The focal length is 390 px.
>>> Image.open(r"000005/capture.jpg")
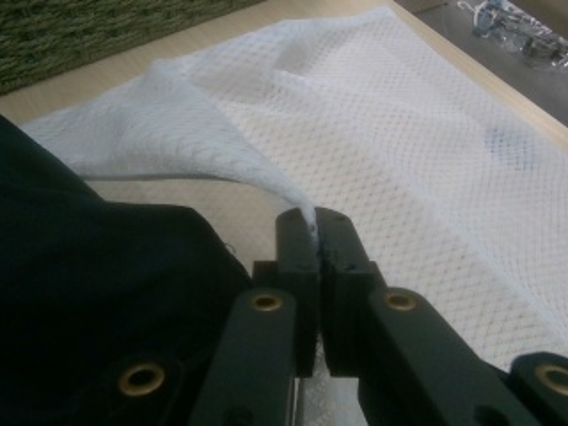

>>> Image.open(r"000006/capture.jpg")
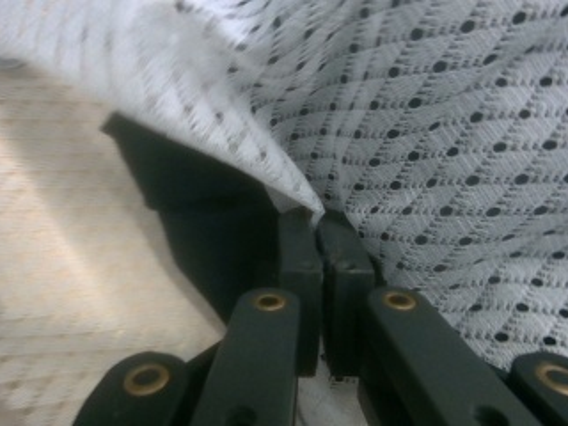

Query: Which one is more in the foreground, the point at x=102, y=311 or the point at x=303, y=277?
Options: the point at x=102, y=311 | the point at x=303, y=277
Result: the point at x=303, y=277
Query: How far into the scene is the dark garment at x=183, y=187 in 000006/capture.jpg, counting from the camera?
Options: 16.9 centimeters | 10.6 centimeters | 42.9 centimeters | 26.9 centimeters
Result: 10.6 centimeters
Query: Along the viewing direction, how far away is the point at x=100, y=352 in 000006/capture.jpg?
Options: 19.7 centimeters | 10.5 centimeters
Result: 10.5 centimeters
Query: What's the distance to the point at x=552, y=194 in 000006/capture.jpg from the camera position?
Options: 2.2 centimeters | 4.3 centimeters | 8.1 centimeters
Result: 8.1 centimeters
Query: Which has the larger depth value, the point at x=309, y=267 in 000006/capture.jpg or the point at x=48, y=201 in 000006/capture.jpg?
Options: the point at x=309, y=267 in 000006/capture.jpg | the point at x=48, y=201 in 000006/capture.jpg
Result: the point at x=48, y=201 in 000006/capture.jpg
